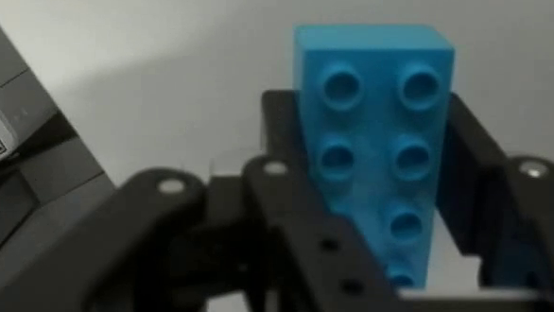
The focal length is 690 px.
Tell me the distance from the viewpoint to the blue brick. Roughly is fine. Answer in a sentence. (Use "not visible" if it's out of view.)
Answer:
It's about 151 mm away.
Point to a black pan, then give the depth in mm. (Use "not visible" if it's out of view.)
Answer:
not visible
Estimate how far from the lens the surface at (31, 46) is. Roughly is fine. Answer in a sentence.
Answer:
That's 196 mm.
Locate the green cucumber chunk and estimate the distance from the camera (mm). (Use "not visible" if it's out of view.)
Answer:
not visible
